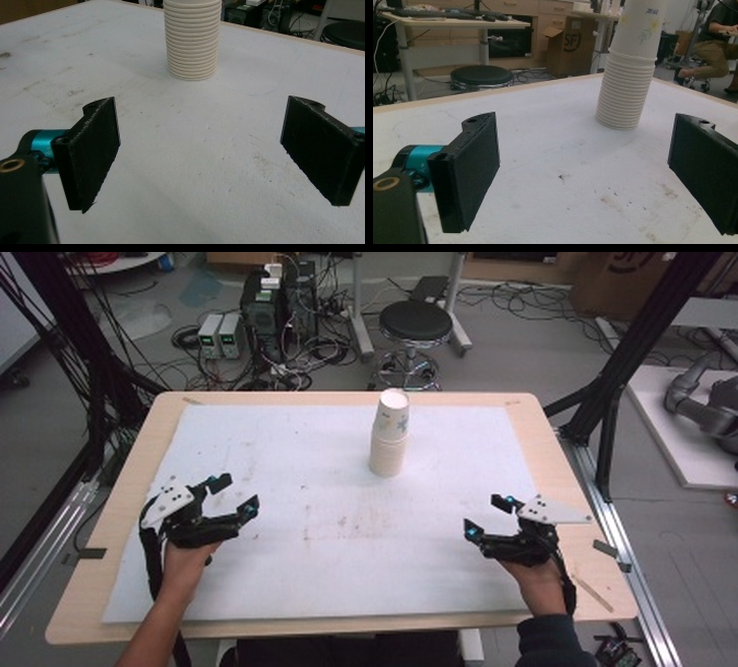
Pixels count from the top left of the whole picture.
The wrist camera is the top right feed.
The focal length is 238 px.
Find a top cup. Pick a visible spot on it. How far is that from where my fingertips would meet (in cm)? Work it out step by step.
Where the fingertips would meet: pixel (583, 140), depth ~ 11.4 cm
Top cup: pixel (641, 21), depth ~ 30.6 cm
Forward = object depth - fingertip depth = 30.6 - 11.4 = 19.2 cm
Right of the fingertips ~ 9.2 cm
Down from the fingertips ~ -14.1 cm
Distance = sqrt(forward**2 + right**2 + down**2) = sqrt(19.2**2 + 9.2**2 + (-14.1)**2) = 25.5 cm
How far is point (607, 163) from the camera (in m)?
0.288
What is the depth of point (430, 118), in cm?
33.4
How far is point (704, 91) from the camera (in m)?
2.900
